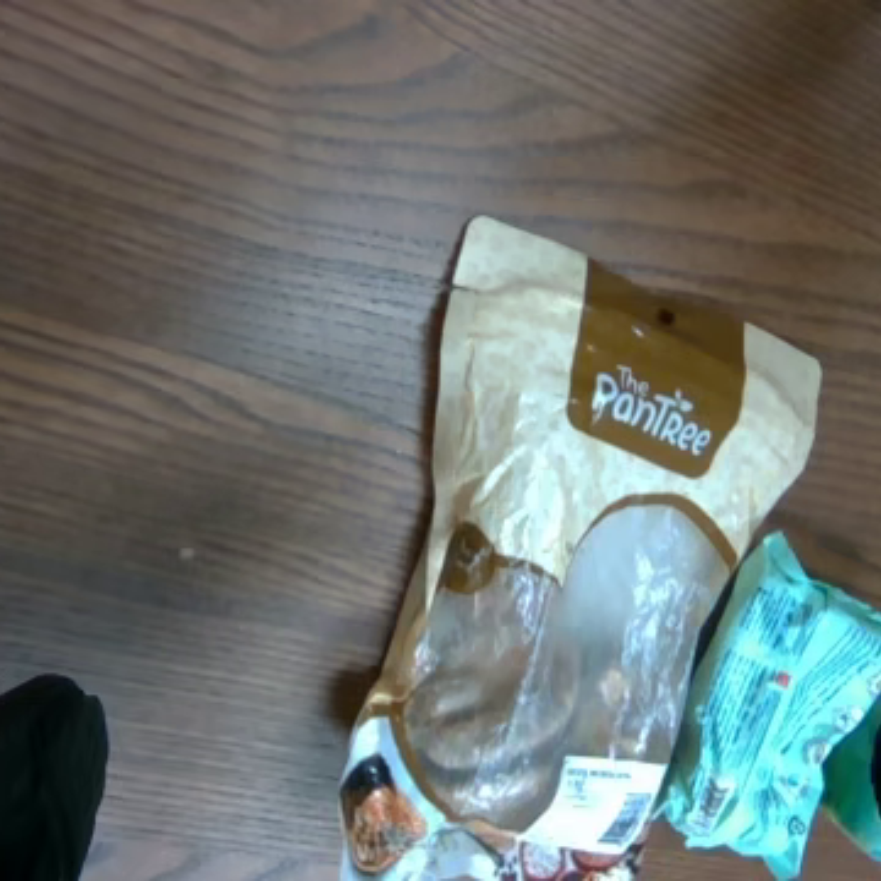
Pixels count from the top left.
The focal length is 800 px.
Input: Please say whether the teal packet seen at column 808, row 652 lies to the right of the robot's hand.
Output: yes
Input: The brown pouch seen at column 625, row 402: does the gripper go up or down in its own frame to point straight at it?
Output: You'd move down.
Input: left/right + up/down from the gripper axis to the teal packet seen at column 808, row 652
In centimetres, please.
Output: Move 12.4 centimetres right and 12.9 centimetres down.
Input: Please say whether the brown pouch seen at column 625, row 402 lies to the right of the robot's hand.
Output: yes
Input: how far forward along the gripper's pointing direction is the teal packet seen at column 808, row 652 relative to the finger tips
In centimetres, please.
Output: I'd say 16.1 centimetres.
